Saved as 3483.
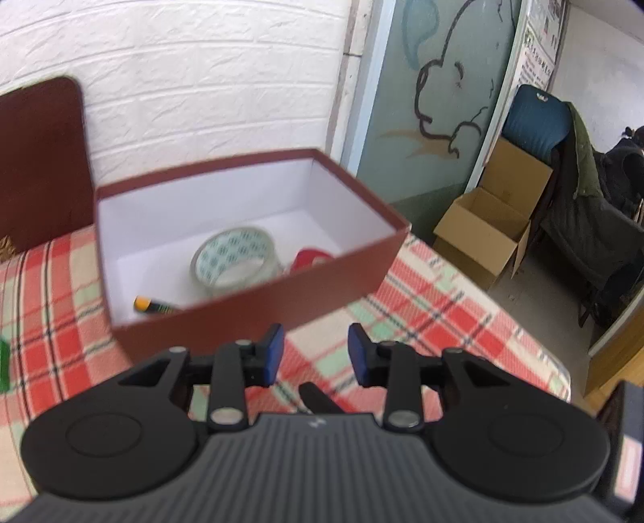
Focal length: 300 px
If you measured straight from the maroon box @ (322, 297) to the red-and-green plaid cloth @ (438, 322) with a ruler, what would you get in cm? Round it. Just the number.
16
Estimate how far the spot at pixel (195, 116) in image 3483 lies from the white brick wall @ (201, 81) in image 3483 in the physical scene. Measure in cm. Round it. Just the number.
6
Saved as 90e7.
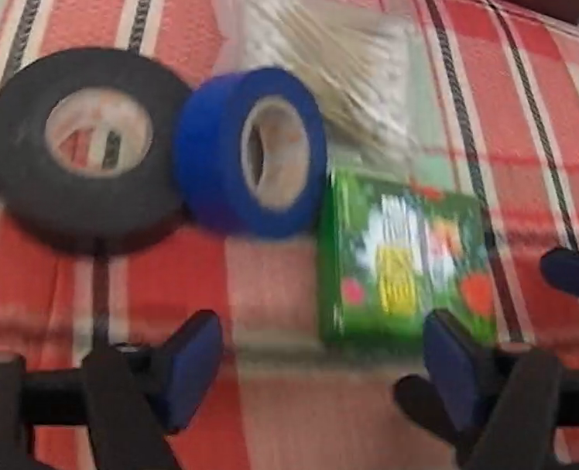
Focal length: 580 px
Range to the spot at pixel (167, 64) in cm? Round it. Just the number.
22
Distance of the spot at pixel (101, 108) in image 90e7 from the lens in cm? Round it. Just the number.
19
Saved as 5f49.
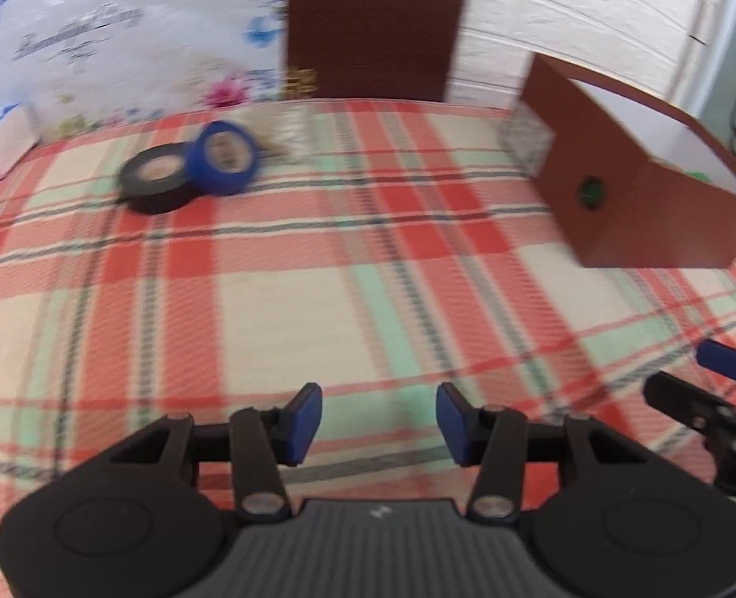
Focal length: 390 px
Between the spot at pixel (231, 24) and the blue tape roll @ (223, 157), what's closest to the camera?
blue tape roll @ (223, 157)
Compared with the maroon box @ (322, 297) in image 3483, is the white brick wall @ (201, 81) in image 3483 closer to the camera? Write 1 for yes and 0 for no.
0
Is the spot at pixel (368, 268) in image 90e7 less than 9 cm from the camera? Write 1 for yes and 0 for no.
0
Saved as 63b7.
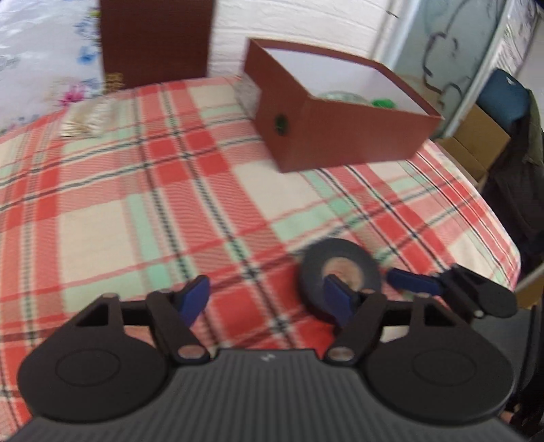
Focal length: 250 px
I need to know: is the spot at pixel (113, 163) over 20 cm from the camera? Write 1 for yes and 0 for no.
1
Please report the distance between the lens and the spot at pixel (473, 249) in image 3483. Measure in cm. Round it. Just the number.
101
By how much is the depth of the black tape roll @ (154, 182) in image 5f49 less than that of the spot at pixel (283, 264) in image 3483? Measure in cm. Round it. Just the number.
13
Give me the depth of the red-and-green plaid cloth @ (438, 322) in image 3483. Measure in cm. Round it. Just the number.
34
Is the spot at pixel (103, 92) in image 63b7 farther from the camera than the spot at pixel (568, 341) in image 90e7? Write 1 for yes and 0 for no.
1
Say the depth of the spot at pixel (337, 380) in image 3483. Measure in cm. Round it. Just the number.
27
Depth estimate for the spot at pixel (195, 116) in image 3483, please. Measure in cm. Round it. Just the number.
43
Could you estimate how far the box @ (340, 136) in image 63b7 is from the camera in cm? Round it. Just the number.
28
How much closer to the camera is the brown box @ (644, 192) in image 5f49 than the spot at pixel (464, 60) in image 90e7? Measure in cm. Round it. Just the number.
8
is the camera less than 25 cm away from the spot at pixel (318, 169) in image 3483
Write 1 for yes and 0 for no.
0
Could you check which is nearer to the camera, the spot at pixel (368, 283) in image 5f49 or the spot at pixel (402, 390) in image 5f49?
spot at pixel (402, 390) in image 5f49
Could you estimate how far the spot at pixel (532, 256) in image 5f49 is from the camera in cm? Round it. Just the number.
27
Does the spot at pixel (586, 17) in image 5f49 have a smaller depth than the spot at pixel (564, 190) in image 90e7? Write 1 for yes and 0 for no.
0
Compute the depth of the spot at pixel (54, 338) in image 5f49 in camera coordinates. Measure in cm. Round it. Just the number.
17
